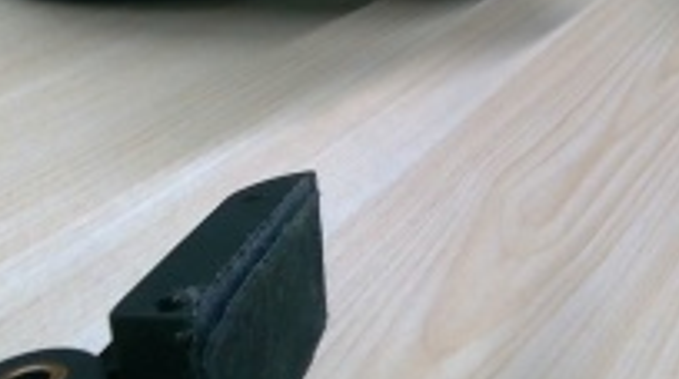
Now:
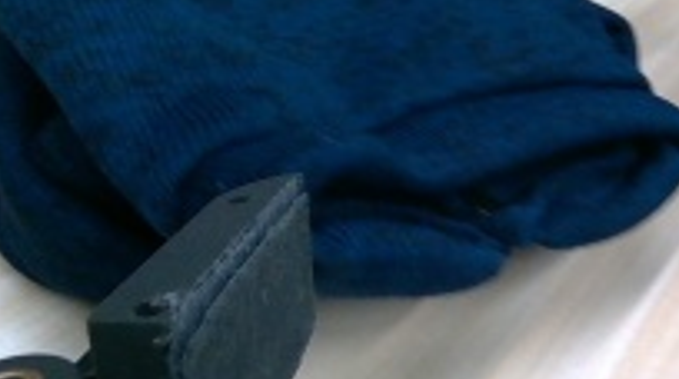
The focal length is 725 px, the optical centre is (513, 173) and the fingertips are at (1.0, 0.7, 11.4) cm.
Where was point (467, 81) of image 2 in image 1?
out of view
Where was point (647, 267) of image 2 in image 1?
[547, 21]
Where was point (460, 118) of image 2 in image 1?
out of view
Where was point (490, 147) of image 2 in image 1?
out of view
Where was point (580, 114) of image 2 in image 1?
out of view
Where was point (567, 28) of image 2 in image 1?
out of view
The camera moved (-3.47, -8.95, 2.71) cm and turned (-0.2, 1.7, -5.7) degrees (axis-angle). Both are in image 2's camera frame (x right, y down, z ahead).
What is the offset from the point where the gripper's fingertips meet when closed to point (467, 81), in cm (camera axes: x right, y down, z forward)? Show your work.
Same point in image 1: out of view, so can't triangulate
Depth: about 19.5 cm
Right of the camera = (x - centre x) * depth / focal length = (467 - 513) * 19.5 / 725 = -1.2 cm
Down from the camera = (y - centre y) * depth / focal length = (81 - 173) * 19.5 / 725 = -2.5 cm
From the fingertips = (right, down, depth) - fingertips = (-1.2, -2.5, 19.5) - (1.0, 0.7, 11.4) = (-2.2, -3.2, 8.1) cm
Is that point where the fingertips would close? no
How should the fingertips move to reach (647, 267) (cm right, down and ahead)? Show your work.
Same point in image 1: (547, 21)
Lens distortion: small
Without the rotation = (547, 21) rotated by (0.2, -1.7, 5.7) degrees = (541, 22)
Shift in y = 22 - 267 = -245 px
Pixels from centre = 22 - 173 = -151 px
Depth = (focal length * move down - pixels from centre * move ahead) / shift = (725 * (-8.95) - (-151) * 2.71) / (-245) = (-6488.75 - (-409.21)) / (-245) = -6079.54 / (-245) = 24.8 cm
Right of the camera = (x - centre x) * depth / focal length = (647 - 513) * 24.8 / 725 = 4.6 cm
Down from the camera = (y - centre y) * depth / focal length = (267 - 173) * 24.8 / 725 = 3.2 cm
From the fingertips = (right, down, depth) - fingertips = (4.6, 3.2, 24.8) - (1.0, 0.7, 11.4) = (3.6, 2.5, 13.4) cm
Is that point where the fingertips would close? no
